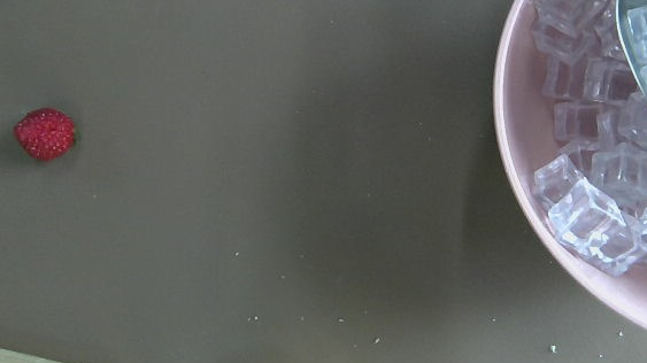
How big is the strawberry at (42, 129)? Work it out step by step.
Real size ~ 3.1 cm
Opposite edges: (29, 113), (63, 153)
Apparent size = sqrt((63 - 29)**2 + (153 - 113)**2) = 52 px
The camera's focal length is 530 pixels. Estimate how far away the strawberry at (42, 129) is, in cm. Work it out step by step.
Depth = focal length * real size / apparent size = 530 * 3.1 / 52 = 31.6 cm
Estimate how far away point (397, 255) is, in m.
0.312
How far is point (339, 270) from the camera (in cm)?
31.6
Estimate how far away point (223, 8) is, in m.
0.339
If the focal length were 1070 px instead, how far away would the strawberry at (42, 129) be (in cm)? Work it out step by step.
Depth = focal length * real size / apparent size = 1070 * 3.1 / 52 = 63.8 cm
